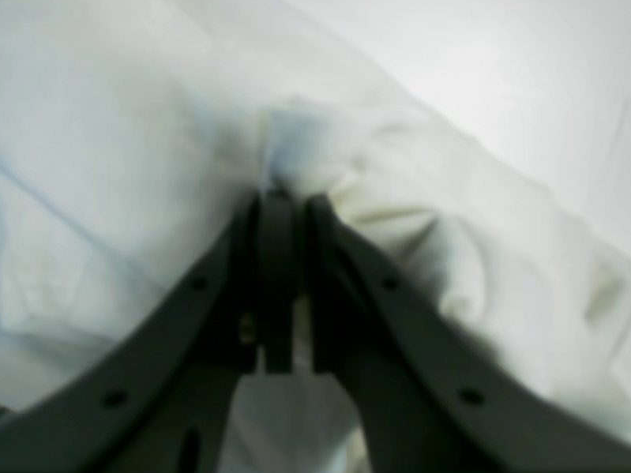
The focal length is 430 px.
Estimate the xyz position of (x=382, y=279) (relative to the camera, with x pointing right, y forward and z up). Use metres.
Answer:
(0.013, 0.085, -0.008)

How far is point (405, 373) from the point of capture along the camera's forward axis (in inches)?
2.59

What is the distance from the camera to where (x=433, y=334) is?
0.232ft

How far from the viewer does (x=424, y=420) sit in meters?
0.062

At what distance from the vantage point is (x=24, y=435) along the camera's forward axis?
0.050 meters

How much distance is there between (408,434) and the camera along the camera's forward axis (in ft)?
0.220

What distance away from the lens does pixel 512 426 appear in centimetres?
5.4

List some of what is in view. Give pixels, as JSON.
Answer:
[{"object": "T-shirt", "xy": [342, 156]}]

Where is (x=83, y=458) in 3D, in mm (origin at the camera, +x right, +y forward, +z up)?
(-26, 47, -25)

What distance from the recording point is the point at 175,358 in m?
0.065

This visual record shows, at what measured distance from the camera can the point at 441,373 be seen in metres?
0.063
